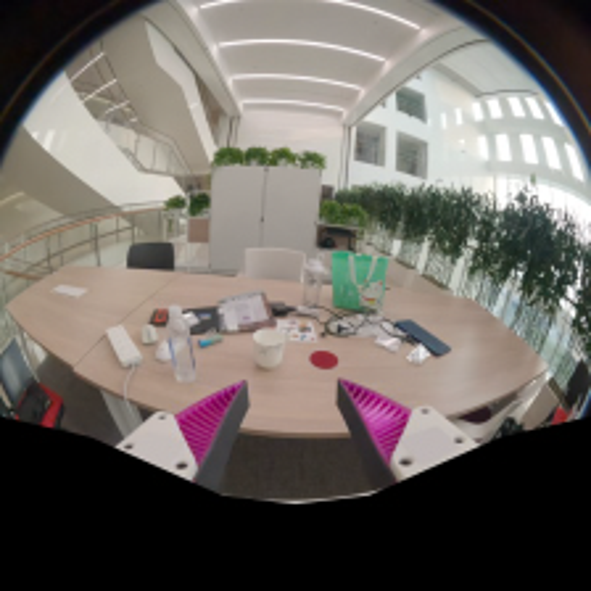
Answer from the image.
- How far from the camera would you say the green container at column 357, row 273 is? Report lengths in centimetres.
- 102.3 cm.
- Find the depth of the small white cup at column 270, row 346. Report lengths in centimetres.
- It's 60.1 cm away.
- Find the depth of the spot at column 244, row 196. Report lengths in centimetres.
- Approximately 302.4 cm.
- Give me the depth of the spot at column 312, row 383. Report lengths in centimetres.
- The camera is 59.6 cm from the spot at column 312, row 383.
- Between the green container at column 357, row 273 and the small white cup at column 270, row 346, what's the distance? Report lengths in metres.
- Looks like 0.594 m.
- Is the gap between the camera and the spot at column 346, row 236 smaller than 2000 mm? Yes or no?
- no
